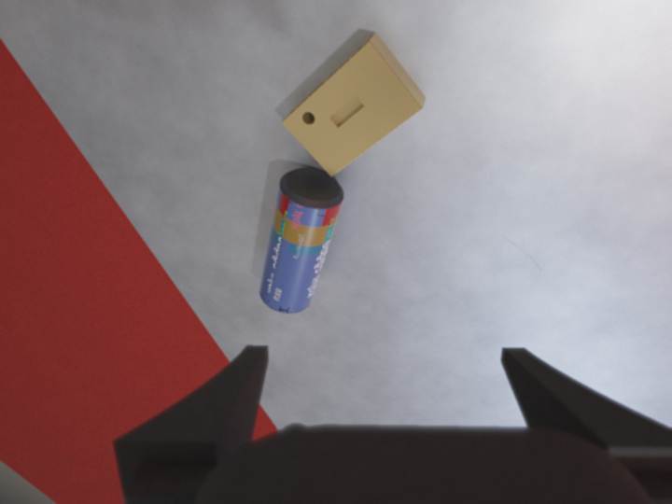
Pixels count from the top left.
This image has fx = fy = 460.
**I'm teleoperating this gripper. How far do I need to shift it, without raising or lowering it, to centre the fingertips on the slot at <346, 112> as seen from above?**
6.9 cm

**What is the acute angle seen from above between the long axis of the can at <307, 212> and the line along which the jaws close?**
75°

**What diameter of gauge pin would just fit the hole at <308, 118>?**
1.0 cm

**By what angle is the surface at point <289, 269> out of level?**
5°

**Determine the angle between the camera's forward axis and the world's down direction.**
40°

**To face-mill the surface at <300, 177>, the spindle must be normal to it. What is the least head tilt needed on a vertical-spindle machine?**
90°

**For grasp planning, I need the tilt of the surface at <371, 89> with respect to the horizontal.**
0°

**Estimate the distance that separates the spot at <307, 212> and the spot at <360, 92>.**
9.5 cm

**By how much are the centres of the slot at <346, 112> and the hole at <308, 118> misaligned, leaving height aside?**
2.9 cm

